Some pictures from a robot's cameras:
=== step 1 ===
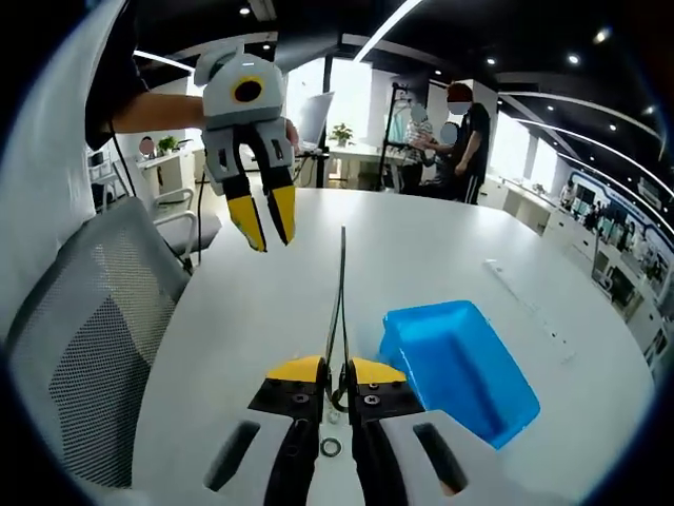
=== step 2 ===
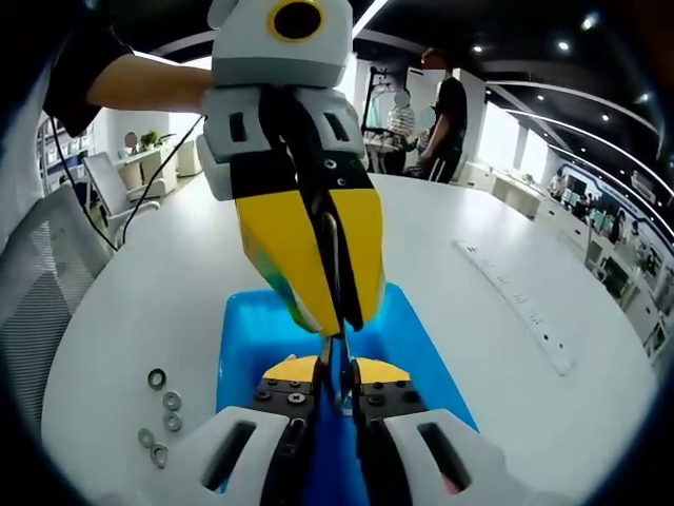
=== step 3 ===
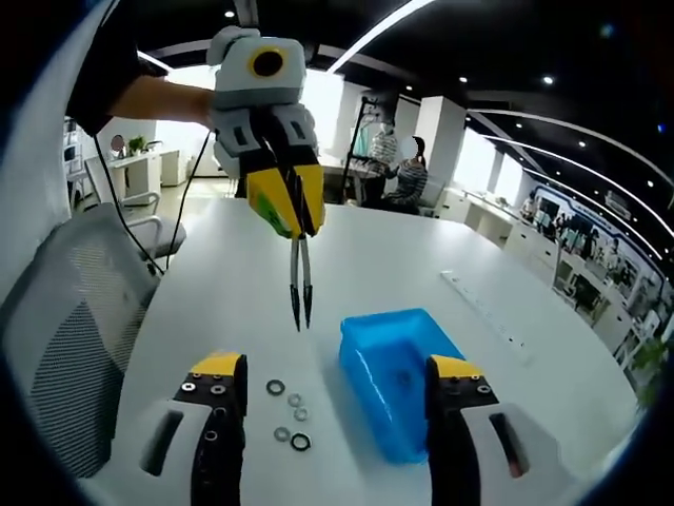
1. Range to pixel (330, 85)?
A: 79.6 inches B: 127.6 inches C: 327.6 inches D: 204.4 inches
B: 127.6 inches
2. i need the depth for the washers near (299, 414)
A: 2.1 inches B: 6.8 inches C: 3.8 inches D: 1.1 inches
B: 6.8 inches
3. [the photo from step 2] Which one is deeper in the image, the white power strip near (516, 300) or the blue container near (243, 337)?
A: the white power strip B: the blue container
A: the white power strip
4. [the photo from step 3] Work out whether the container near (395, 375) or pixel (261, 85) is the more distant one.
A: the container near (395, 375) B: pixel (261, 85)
A: the container near (395, 375)
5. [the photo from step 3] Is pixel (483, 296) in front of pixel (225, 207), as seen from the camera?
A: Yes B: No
A: Yes
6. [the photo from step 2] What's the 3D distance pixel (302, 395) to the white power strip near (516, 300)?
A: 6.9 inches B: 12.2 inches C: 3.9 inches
B: 12.2 inches
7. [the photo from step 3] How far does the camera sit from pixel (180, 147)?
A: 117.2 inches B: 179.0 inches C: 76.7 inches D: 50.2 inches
A: 117.2 inches
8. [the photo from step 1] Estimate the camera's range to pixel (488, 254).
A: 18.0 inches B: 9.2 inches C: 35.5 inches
A: 18.0 inches
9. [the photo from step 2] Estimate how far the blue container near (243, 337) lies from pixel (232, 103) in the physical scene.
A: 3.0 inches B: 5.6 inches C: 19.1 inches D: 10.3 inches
B: 5.6 inches
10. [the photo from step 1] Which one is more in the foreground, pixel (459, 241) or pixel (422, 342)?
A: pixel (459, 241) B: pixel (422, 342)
B: pixel (422, 342)
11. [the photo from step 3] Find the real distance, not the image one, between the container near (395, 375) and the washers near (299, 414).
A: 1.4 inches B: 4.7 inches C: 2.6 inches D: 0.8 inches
B: 4.7 inches
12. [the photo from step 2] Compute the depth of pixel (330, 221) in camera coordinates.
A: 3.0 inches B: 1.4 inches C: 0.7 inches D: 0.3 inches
A: 3.0 inches
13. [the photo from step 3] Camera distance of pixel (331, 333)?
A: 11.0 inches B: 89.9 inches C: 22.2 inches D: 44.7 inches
A: 11.0 inches
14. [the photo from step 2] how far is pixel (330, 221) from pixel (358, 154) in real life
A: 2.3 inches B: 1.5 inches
B: 1.5 inches
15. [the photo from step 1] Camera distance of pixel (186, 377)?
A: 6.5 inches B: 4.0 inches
A: 6.5 inches
